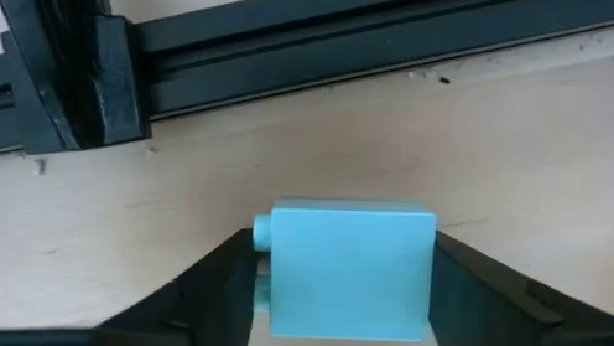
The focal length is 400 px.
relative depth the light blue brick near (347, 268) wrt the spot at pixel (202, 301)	2.9 cm
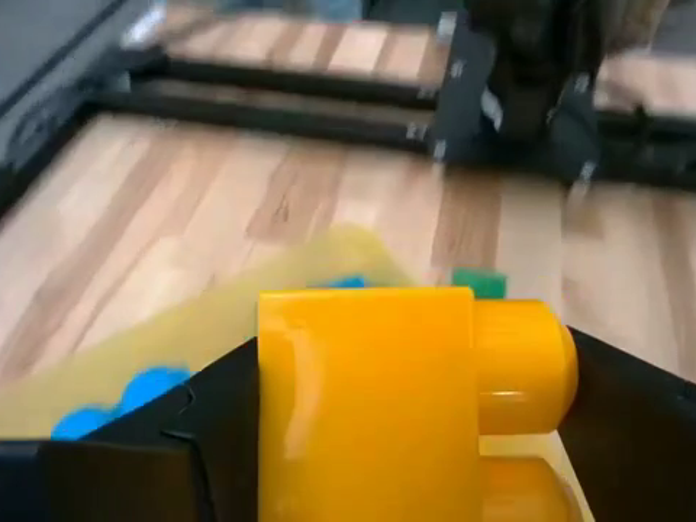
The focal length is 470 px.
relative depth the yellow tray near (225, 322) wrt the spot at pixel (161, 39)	-24.9 cm
